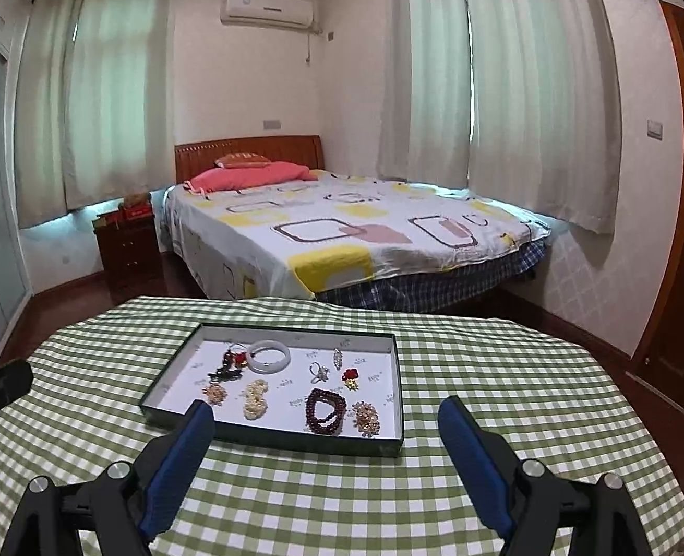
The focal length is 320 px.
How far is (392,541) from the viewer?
217mm

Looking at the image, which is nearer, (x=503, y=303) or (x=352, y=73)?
(x=503, y=303)

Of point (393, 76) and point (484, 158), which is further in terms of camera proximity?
point (393, 76)

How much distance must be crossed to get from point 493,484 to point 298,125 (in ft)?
10.30

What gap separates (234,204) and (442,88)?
1.41 metres

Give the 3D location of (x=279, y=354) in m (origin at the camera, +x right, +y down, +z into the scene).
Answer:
(-0.099, 0.119, 0.487)

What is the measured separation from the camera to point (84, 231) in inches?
73.64

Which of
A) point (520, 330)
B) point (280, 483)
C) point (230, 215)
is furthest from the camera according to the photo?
point (230, 215)

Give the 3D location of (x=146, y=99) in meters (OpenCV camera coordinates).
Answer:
(-1.424, -1.421, 1.815)

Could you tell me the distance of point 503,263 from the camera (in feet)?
4.01

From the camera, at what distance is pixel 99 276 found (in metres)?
2.03

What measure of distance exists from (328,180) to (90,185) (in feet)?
5.95

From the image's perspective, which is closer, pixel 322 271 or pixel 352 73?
pixel 322 271

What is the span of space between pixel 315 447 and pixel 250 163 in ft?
7.47

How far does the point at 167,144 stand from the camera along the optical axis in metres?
2.02

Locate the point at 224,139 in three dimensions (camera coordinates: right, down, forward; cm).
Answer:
(-96.6, -120.1, 240.3)

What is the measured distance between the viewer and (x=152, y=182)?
6.762ft

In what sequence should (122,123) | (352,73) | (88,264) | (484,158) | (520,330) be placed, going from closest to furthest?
1. (520,330)
2. (484,158)
3. (122,123)
4. (88,264)
5. (352,73)

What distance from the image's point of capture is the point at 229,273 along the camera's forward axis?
1.00 metres

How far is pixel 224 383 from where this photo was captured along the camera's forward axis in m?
0.42

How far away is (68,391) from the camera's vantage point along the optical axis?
356 mm

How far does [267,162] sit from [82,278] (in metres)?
1.75

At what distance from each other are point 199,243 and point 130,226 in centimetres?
97.5
